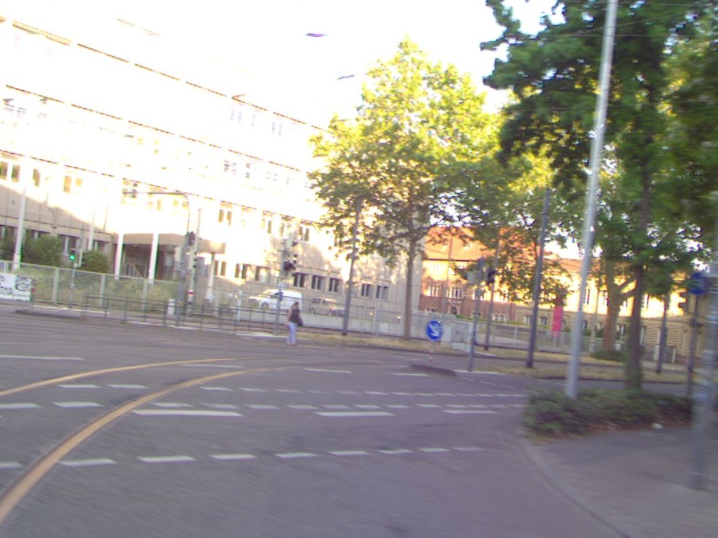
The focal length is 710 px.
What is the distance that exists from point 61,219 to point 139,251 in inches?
249

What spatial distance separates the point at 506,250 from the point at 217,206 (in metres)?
30.9

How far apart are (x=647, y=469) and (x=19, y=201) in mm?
55354

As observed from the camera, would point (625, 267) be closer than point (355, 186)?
Yes

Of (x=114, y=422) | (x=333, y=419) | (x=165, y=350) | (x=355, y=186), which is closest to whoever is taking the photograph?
(x=114, y=422)

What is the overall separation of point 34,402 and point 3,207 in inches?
2014

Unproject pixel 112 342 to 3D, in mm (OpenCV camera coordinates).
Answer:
(-7140, 2081, 20824)

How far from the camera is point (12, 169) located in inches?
2174

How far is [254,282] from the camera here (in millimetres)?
69397

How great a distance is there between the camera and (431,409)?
43.3 feet

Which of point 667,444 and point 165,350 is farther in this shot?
point 165,350

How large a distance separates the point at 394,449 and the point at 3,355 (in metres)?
9.09

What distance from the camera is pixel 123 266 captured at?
198ft

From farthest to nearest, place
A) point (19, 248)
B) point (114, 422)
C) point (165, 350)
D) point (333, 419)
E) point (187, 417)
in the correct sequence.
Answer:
point (19, 248) → point (165, 350) → point (333, 419) → point (187, 417) → point (114, 422)

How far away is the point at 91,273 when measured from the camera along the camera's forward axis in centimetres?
4603

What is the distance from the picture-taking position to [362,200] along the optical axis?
116 ft

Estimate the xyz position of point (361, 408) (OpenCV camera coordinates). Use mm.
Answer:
(48, 2323, 12158)

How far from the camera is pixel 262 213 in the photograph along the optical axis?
69764mm

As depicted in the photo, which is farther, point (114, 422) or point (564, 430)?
point (564, 430)

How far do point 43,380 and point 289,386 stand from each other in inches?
182

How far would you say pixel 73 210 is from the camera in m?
57.9

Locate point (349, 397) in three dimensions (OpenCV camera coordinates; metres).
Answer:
(-0.17, 2.40, 13.70)

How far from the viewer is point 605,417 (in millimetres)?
12241
